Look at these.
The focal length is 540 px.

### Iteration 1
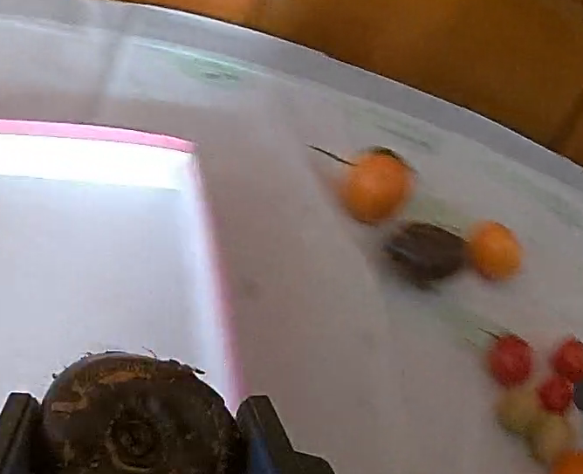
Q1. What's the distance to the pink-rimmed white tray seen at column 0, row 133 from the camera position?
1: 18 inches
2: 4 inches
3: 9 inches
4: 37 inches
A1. 3


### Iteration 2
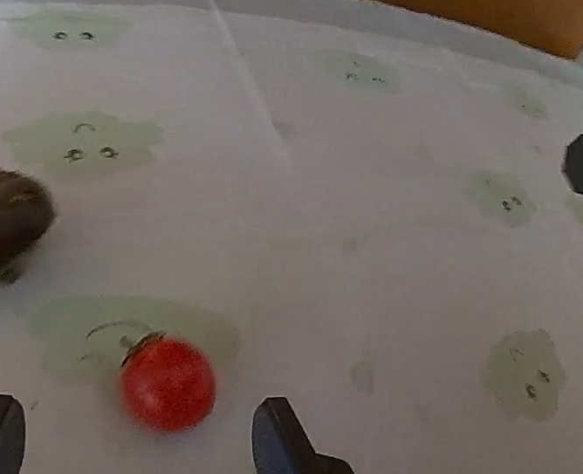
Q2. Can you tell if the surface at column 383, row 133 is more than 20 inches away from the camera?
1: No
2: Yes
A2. 1

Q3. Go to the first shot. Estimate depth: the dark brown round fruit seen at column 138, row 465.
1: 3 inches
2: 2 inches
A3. 1

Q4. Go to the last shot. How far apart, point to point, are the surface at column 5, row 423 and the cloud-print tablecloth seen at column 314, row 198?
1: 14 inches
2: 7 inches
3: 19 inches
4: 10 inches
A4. 2


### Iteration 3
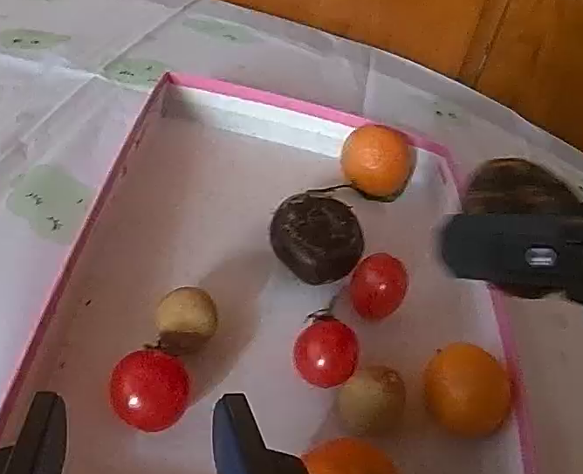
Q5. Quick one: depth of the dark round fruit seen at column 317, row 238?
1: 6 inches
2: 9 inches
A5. 2

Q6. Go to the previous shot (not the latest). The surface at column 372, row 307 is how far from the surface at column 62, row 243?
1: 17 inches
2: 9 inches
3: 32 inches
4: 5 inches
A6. 4

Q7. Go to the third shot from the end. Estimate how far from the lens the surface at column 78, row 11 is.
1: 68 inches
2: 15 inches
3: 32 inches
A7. 2

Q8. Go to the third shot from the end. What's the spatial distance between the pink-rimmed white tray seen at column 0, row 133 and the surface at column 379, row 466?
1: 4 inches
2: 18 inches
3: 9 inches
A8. 3

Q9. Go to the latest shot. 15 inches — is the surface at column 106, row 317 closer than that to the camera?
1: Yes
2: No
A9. 1

